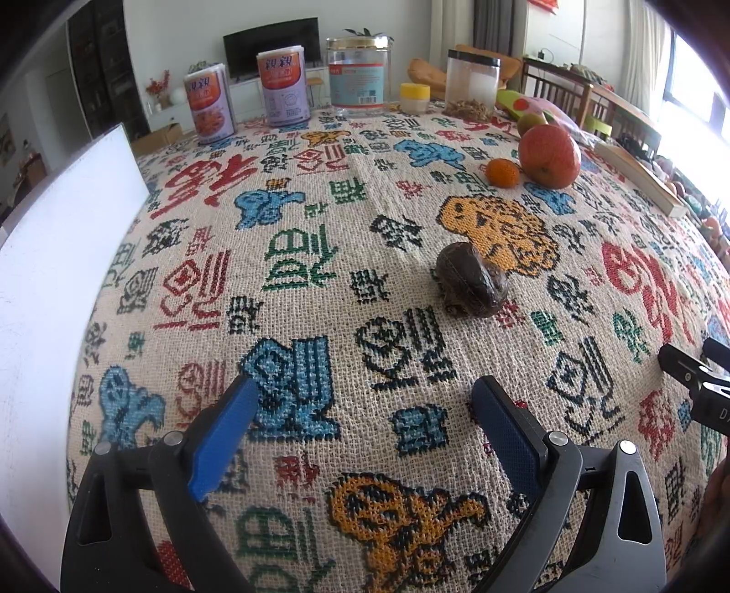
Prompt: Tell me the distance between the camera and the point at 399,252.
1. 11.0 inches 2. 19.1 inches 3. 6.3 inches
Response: 3

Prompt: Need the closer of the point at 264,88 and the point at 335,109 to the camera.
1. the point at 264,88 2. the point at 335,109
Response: 1

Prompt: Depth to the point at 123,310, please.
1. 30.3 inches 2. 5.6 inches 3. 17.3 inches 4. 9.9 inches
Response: 2

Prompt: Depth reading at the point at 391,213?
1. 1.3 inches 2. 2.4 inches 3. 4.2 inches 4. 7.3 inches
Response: 4

